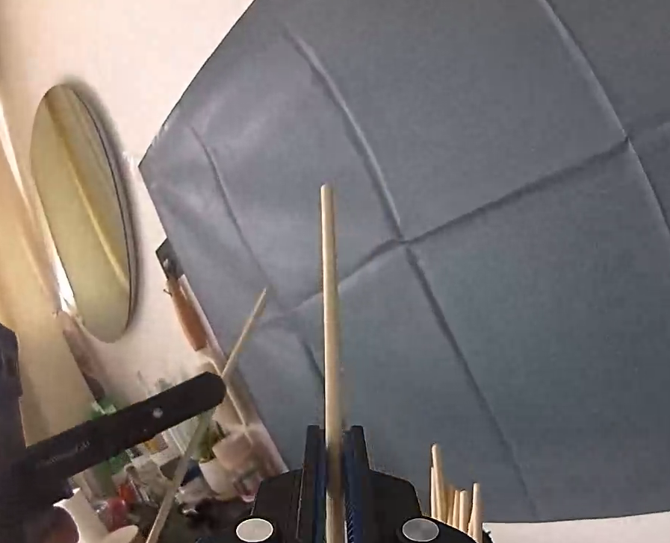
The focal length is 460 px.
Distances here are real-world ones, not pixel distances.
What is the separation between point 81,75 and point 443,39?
0.73 metres

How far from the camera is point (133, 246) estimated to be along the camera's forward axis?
757 mm

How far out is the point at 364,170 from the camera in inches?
16.12

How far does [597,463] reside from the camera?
327 millimetres

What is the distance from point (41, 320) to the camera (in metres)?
1.06

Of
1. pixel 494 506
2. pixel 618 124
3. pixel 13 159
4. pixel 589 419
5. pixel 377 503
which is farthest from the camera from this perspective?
pixel 13 159

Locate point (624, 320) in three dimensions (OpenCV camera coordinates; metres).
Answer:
(0.212, 0.029, 0.288)

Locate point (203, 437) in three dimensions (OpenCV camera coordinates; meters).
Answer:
(-0.227, 0.282, 0.733)

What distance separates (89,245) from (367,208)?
727 mm

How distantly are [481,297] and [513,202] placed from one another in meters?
0.09

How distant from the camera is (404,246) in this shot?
1.321 ft

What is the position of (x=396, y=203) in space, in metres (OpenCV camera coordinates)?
(0.054, -0.060, 0.395)

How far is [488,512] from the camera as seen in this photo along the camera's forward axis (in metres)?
0.43

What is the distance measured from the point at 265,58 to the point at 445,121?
0.21m

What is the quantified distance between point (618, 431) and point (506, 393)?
0.11 m

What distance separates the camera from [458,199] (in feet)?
1.17

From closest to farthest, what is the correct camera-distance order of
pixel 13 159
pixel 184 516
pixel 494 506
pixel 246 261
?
pixel 494 506 → pixel 246 261 → pixel 184 516 → pixel 13 159

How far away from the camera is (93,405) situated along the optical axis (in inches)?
38.03

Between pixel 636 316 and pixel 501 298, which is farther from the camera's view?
pixel 501 298

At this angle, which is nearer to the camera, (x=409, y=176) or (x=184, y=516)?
(x=409, y=176)

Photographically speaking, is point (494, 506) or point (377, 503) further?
point (494, 506)

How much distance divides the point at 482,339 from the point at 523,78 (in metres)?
0.21

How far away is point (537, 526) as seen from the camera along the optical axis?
0.39 meters
